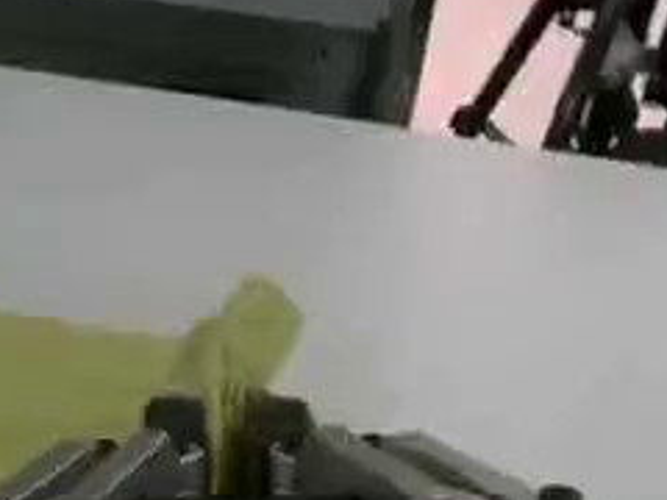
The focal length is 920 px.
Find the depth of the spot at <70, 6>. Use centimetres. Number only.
116.4
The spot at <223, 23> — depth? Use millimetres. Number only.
1174
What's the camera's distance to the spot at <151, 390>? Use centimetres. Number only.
22.8
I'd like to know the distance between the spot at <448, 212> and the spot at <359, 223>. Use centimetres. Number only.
3.7
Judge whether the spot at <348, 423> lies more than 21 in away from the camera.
Nope
